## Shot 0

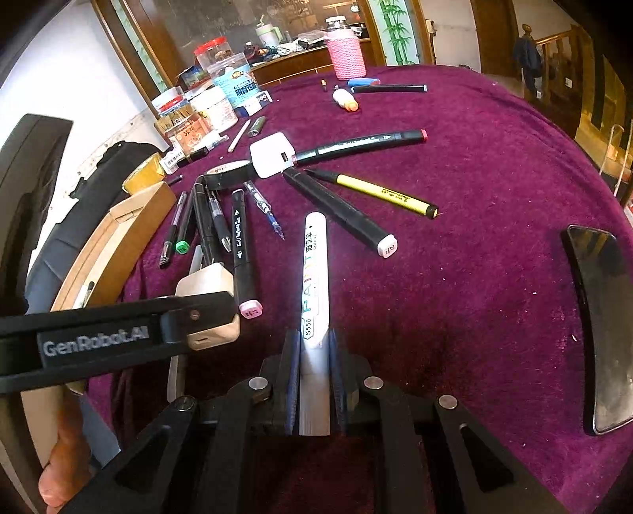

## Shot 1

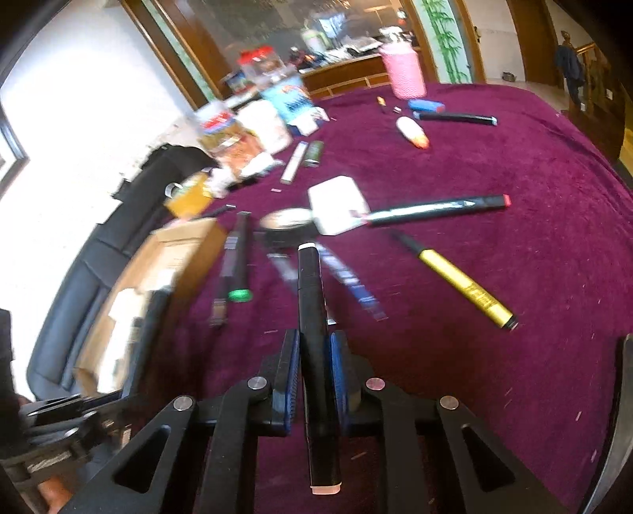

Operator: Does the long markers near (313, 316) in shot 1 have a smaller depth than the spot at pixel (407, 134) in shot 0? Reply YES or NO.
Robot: YES
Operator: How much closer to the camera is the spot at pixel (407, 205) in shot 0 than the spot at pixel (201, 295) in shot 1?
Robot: 4.3 in
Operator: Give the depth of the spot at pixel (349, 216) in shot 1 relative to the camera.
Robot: 9.0 in
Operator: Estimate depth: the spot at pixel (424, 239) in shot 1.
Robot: 7.6 in
